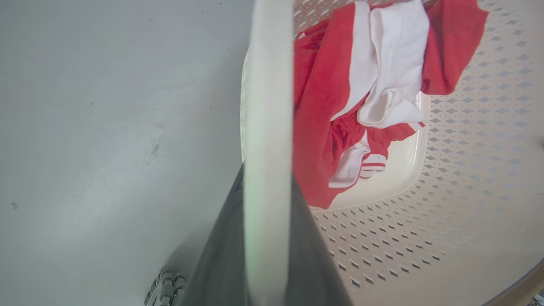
Q: Less than 300 millimeters between the lens and point <403, 104>? Answer in JSON.
A: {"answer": true}
Q: I'm trying to figure out if point <393, 58> or point <353, 161> is closer to the camera. Which? Answer in JSON.
A: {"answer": "point <393, 58>"}
Q: distance camera point <381, 88>
[millimeters] Answer in JSON.
A: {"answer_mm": 168}
Q: Estimate the real-world distance between point <393, 58> and point <353, 161>. [millimeters] Answer in JSON.
A: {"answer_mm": 99}
